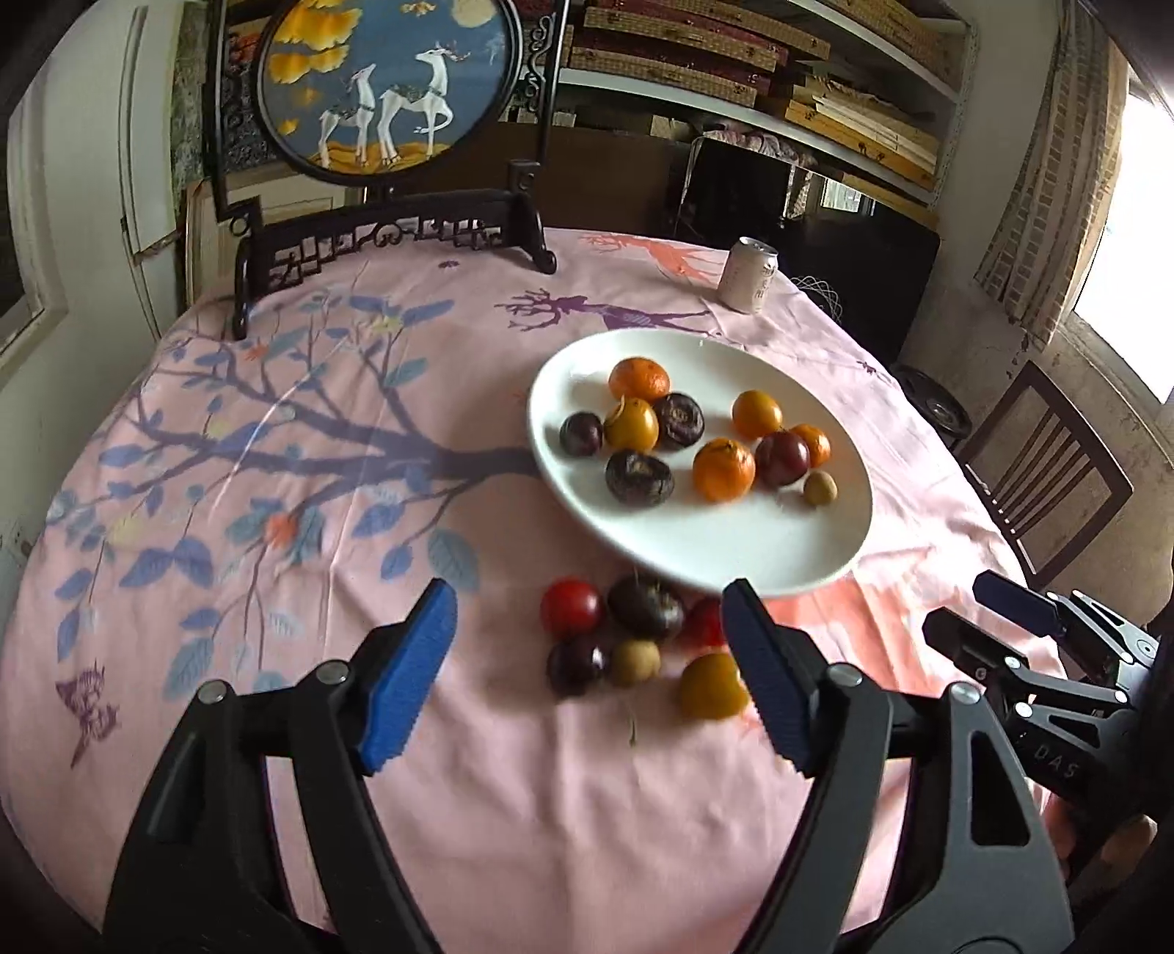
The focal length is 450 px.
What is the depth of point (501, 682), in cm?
19.4
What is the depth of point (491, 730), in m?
0.177
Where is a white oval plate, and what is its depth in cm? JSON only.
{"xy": [776, 541], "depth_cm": 27.4}
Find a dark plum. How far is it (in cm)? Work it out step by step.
Pixel: (580, 435)
Opposite edges: (581, 412), (581, 456)
Size in the image = 456 − 412 = 44 px
Physical size ≈ 2.8 cm
Distance from the camera = focal length × physical size / size in the image = 450 × 2.8 / 44 = 28.6 cm
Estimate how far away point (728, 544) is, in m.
0.267
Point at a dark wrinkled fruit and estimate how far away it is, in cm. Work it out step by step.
Pixel: (637, 478)
Opposite edges: (605, 471), (673, 488)
Size in the image = √((673 − 605)² + (488 − 471)²) = 70 px
Physical size ≈ 4.2 cm
Distance from the camera = focal length × physical size / size in the image = 450 × 4.2 / 70 = 27.0 cm
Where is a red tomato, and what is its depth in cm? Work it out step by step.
Pixel: (572, 604)
Opposite edges: (540, 615), (602, 599)
Size in the image = √((602 − 540)² + (615 − 599)²) = 64 px
Physical size ≈ 3.1 cm
Distance from the camera = focal length × physical size / size in the image = 450 × 3.1 / 64 = 21.8 cm
